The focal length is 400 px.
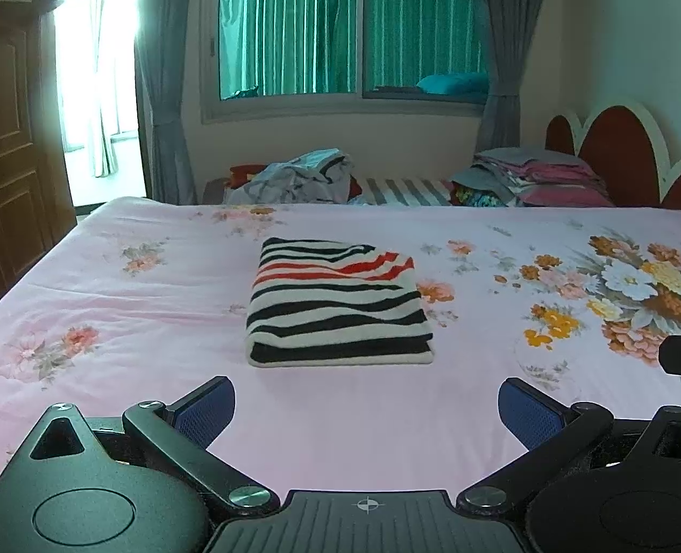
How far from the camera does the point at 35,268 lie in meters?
0.609

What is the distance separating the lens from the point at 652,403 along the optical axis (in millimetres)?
352

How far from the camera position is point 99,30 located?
2.775 m

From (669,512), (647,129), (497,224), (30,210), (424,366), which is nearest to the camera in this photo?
(669,512)

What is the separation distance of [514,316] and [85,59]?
420.8 centimetres

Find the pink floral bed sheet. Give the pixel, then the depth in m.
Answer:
(153, 321), 0.516 m

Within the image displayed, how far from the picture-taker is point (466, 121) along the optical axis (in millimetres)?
2126

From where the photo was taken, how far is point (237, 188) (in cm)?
173.3

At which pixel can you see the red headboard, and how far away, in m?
(631,155), 1.373 m

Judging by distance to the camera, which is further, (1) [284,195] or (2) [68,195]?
(2) [68,195]

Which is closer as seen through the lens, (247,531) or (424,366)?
(247,531)

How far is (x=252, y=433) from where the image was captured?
361 mm

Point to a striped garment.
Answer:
(339, 302)

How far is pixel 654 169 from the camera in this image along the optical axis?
124.6 centimetres

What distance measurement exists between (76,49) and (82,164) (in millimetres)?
1180

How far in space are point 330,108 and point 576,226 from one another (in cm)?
159.8

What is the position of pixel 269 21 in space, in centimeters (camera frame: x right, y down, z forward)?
(-43.8, -148.9, 199.1)

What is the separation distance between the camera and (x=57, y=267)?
617 millimetres

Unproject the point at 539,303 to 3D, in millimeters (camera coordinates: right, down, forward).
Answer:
(305, 42, 566)

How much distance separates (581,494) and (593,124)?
214.2 centimetres
